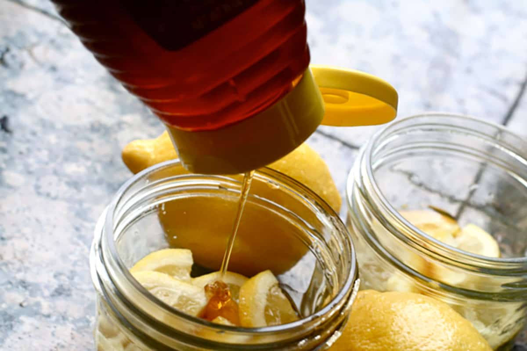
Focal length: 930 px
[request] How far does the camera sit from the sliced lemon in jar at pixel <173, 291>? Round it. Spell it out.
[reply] Twelve inches.
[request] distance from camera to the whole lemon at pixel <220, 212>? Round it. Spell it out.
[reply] Fourteen inches.
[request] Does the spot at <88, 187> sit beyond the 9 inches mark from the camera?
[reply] Yes.
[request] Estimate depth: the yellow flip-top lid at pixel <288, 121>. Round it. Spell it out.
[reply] Eleven inches.
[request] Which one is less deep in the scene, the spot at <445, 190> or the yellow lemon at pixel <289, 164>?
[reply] The yellow lemon at pixel <289, 164>.
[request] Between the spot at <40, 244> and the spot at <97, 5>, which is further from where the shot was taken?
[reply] The spot at <40, 244>.
